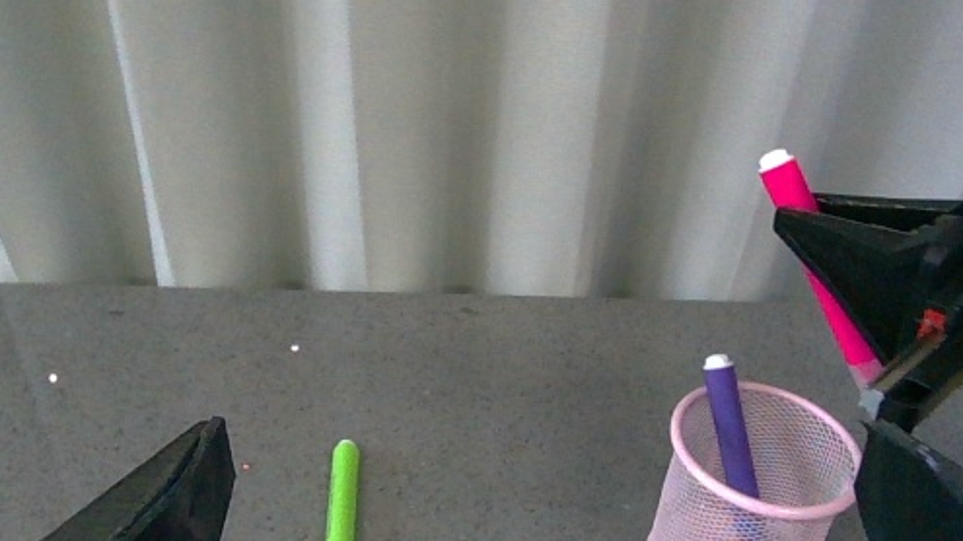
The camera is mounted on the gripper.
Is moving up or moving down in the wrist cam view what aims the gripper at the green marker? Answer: down
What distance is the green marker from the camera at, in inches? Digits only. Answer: 17.8
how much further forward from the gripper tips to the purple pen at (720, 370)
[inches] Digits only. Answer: 9.3
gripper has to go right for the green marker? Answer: Nope.
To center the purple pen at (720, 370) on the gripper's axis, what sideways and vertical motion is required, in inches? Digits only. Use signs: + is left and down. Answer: -4.7, 6.3
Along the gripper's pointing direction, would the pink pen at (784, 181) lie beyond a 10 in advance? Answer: Nope.
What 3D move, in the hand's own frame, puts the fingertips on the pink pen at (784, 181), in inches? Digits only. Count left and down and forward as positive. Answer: -4.4, 1.6, 7.7
